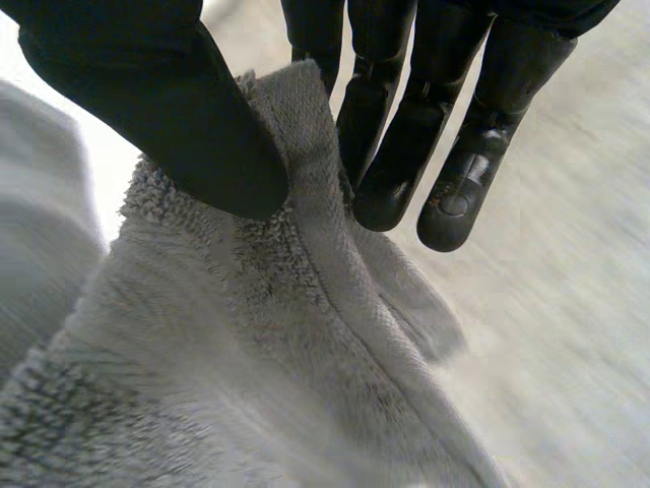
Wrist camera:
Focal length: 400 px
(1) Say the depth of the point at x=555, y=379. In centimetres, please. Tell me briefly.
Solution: The point at x=555, y=379 is at a depth of 49.7 centimetres.
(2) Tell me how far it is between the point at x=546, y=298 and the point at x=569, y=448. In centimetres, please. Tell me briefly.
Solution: From the point at x=546, y=298 to the point at x=569, y=448 it is 18.1 centimetres.
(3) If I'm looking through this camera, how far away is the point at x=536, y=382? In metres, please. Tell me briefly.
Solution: The camera sees the point at x=536, y=382 at a depth of 0.505 metres.
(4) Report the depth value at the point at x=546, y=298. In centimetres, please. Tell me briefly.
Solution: From the lens, the point at x=546, y=298 is about 51.5 centimetres away.
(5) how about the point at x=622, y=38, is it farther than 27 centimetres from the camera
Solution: Yes
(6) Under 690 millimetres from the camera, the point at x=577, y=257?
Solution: Yes
